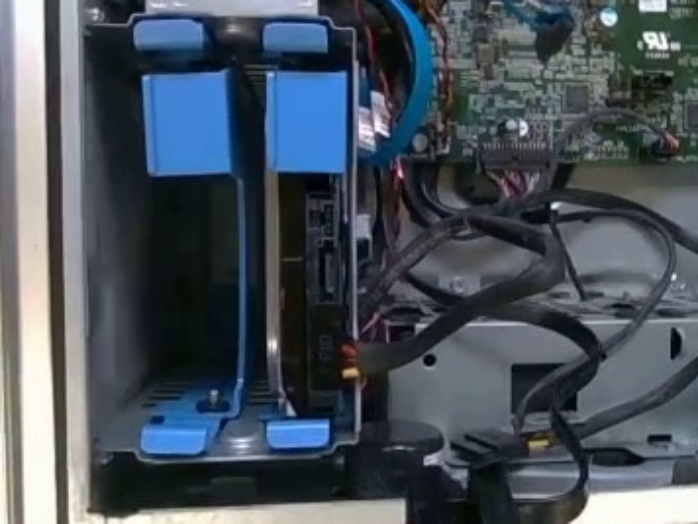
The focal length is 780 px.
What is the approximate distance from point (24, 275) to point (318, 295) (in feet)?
0.633

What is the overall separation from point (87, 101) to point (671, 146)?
24.6 cm

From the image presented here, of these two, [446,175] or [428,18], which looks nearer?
[428,18]

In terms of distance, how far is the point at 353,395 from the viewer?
8.24 inches

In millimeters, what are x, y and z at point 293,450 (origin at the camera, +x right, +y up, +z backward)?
(-15, -50, -208)

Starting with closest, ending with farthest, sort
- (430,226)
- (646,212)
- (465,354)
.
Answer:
(465,354) → (430,226) → (646,212)

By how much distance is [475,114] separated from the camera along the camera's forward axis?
13.43 inches

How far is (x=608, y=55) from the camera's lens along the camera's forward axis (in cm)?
34.4

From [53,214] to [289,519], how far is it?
9.4 cm

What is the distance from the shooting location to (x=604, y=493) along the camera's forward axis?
0.659ft

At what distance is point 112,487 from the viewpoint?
198 millimetres

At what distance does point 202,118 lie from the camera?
202 millimetres

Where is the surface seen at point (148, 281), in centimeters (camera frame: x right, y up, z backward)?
(-7.0, -0.7, -27.8)

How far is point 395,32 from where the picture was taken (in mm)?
282

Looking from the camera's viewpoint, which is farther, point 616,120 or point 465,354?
point 616,120

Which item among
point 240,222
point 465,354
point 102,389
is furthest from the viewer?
point 465,354

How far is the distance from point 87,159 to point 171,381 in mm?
110

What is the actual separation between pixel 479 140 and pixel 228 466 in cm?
19.4

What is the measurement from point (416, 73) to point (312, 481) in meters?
0.125

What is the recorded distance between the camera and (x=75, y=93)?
0.190 meters

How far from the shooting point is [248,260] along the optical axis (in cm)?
23.9

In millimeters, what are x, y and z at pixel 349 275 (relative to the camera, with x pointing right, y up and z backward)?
(0, -4, -215)

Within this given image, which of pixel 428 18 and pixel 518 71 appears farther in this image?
pixel 518 71
